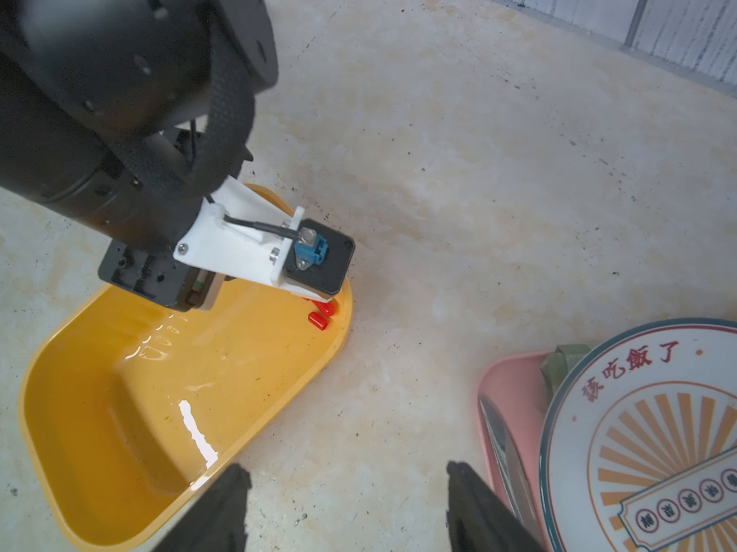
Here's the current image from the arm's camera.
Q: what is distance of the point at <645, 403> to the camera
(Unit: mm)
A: 217 mm.
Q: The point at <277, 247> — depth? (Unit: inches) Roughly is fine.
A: 6 in.
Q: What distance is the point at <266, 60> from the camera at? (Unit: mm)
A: 98 mm.
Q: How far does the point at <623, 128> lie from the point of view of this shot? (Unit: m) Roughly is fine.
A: 0.31 m.
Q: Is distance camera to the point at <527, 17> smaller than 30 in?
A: Yes.
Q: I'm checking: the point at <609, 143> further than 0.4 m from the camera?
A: No.
